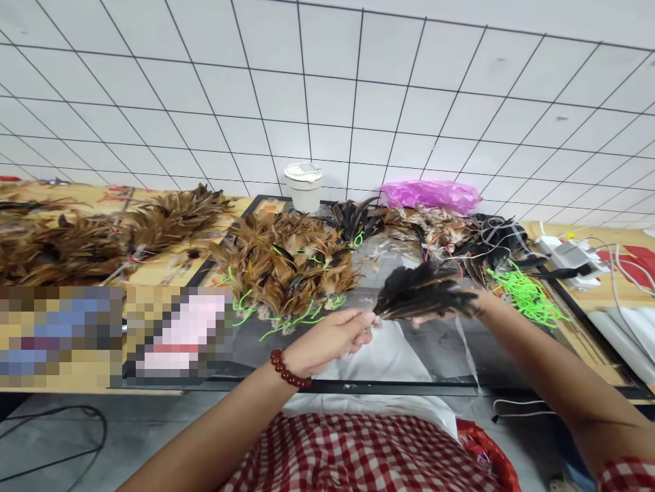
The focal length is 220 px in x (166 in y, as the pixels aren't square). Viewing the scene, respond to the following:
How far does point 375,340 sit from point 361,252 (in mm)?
265

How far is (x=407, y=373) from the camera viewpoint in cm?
42.3

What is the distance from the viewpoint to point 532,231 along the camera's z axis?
623 millimetres

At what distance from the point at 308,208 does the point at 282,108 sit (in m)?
0.28

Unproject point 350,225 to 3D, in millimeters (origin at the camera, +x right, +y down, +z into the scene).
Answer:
(62, -68, 534)

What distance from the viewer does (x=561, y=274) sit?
0.43m

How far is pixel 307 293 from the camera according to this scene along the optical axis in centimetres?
39.9

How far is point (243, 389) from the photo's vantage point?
22.5 centimetres

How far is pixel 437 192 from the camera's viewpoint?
1.849 feet

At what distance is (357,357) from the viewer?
0.46 meters

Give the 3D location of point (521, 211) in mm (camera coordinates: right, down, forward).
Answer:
(648, -153, 628)

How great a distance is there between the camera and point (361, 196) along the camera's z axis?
641 mm

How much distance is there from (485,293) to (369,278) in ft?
0.73

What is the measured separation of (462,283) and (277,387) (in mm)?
427

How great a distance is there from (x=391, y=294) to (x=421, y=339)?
101.6 cm

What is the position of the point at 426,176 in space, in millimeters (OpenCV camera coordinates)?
(275, -254, 561)

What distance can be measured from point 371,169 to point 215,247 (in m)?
0.45

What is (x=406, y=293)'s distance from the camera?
0.887 feet
